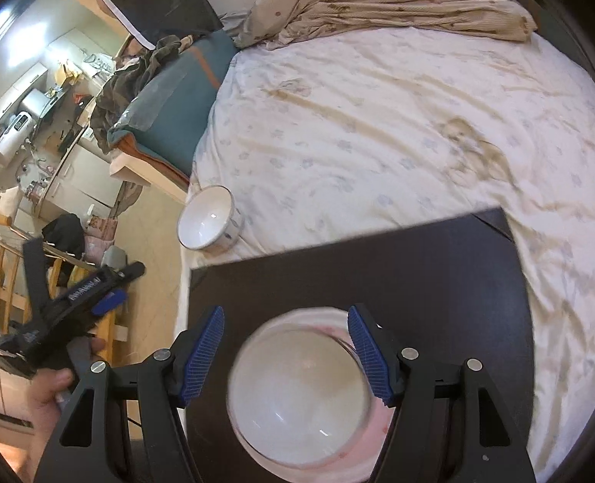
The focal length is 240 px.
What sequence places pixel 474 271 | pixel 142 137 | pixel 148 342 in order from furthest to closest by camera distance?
pixel 148 342
pixel 142 137
pixel 474 271

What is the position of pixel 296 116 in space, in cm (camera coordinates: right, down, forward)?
(0.1, -25.4, 43.3)

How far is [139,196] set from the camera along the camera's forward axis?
5.737 feet

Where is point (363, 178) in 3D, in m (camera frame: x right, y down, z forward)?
(0.096, -0.092, 0.327)

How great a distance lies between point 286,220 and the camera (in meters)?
0.35

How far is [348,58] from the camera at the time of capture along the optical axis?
48.2 centimetres

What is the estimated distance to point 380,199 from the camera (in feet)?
0.99

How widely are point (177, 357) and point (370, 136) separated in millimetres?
385

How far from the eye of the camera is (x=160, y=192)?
155.2cm

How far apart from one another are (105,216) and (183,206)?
133.2cm

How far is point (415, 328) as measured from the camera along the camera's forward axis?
222mm

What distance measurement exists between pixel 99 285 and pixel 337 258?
271mm

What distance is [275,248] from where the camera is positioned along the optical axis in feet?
1.11

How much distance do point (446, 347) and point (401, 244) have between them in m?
0.13

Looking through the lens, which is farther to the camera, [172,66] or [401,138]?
[172,66]

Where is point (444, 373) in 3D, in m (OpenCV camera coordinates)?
(0.055, 0.048, 0.064)

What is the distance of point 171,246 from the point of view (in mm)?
1215

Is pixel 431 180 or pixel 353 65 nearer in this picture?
pixel 431 180

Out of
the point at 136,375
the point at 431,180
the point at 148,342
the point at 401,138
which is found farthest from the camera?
the point at 148,342

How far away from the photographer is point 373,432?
170 millimetres

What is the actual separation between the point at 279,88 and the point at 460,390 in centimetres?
62.9

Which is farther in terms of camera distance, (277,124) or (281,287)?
(277,124)

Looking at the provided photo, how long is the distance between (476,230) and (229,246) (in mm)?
354
